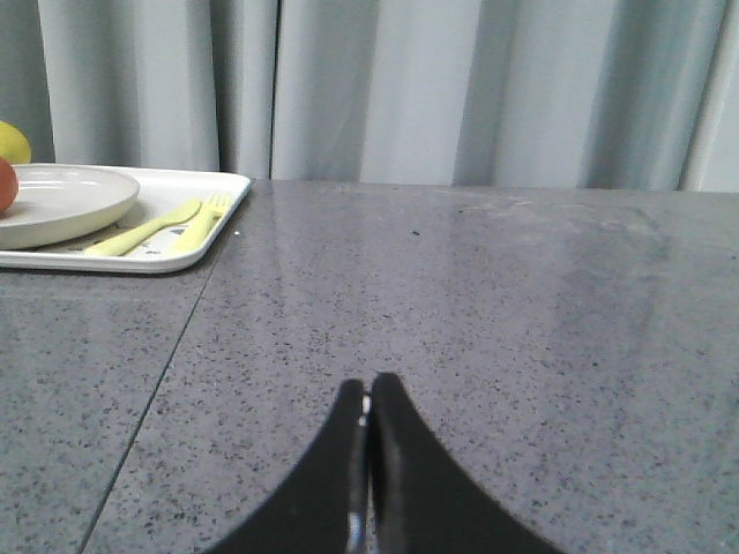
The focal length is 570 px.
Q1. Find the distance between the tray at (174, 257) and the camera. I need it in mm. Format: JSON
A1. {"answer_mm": 403}

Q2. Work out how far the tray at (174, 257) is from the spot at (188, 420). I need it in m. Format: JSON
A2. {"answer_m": 0.169}

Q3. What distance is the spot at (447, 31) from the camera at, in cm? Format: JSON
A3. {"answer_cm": 65.6}

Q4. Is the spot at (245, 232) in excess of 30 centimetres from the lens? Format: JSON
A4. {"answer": true}

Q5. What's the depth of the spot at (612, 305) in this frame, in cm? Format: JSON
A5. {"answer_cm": 40.5}

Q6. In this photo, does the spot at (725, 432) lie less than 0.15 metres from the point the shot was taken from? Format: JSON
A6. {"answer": false}

